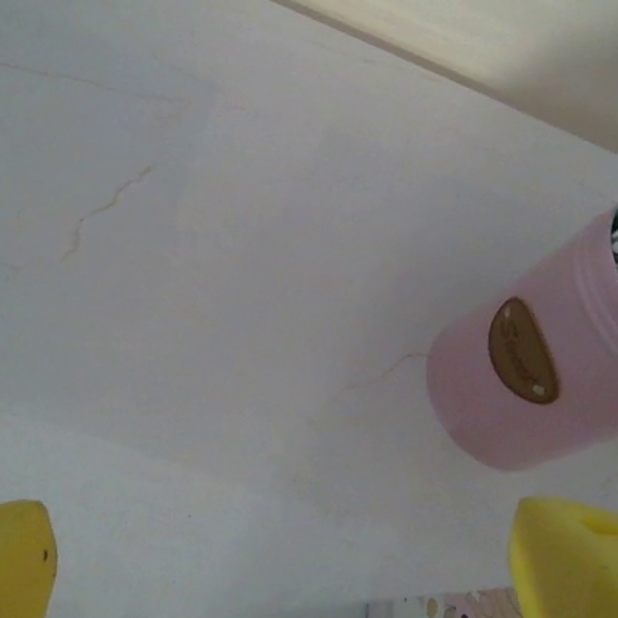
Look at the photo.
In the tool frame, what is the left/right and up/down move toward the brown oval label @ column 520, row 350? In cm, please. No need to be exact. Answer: right: 12 / down: 8
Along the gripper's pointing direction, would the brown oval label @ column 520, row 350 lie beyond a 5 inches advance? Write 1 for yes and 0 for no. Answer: 1
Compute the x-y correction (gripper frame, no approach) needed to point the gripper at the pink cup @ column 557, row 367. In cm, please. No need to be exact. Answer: right: 14 / down: 8
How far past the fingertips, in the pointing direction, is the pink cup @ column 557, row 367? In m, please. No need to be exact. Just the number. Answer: 0.18
